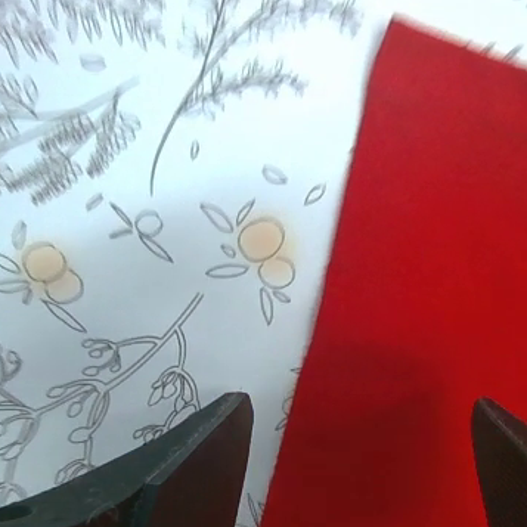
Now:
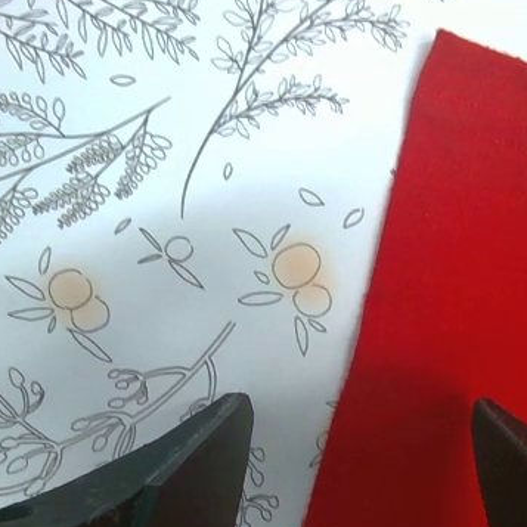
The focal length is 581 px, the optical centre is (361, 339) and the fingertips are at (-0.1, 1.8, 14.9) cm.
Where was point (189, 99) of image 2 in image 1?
[157, 82]
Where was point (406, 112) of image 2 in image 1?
[363, 96]
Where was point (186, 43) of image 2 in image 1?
[154, 29]
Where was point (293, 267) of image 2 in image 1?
[257, 242]
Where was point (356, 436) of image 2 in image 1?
[321, 407]
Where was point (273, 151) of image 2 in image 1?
[238, 132]
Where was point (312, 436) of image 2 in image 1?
[277, 400]
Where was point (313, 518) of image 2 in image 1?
[281, 482]
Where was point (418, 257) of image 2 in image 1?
[376, 232]
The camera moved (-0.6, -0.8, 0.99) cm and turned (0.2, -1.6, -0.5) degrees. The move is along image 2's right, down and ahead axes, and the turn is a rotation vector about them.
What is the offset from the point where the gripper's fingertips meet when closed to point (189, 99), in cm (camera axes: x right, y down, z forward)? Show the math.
Match in image 1: (157, 82)
Lens distortion: small
With the camera's turn undone = (157, 82) rotated by (-0.2, 1.6, 0.5) degrees = (178, 85)
Disparity in y = 85 − 99 = -14 px
Pixels from centre = 85 − 339 = -254 px
Depth = (focal length × move down − pixels from centre × move ahead) / disparity = (581 × (-0.8) − (-254) × 0.99) / (-14) = (-464.8 − (-251.46)) / (-14) = -213.34 / (-14) = 15.2 cm
Right of the camera = (x − centre x) × depth / focal length = (189 − 361) × 15.2 / 581 = -4.5 cm
Down from the camera = (y − centre y) × depth / focal length = (99 − 339) × 15.2 / 581 = -6.3 cm
Offset = (right, down, depth) − fingertips = (-4.5, -6.3, 15.2) − (-0.1, 1.8, 14.9) = (-4.4, -8.1, 0.3) cm
Would the fingertips close on that exact spot? no
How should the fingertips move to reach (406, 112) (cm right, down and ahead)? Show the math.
Match in image 1: (363, 96)
Lens distortion: small
With the camera's turn undone = (363, 96) rotated by (-0.2, 1.6, 0.5) degrees = (381, 98)
Disparity in x = 381 − 406 = -25 px
Pixels from centre = 381 − 361 = 20 px
Depth = (focal length × move right − pixels from centre × move ahead) / disparity = (581 × (-0.6) − 20 × 0.99) / (-25) = (-348.6 − 19.8) / (-25) = -368.4 / (-25) = 14.7 cm
Right of the camera = (x − centre x) × depth / focal length = (406 − 361) × 14.7 / 581 = 1.1 cm
Down from the camera = (y − centre y) × depth / focal length = (112 − 339) × 14.7 / 581 = -5.7 cm
Offset = (right, down, depth) − fingertips = (1.1, -5.7, 14.7) − (-0.1, 1.8, 14.9) = (1.2, -7.5, -0.2) cm
Would the fingertips close on that exact spot? no
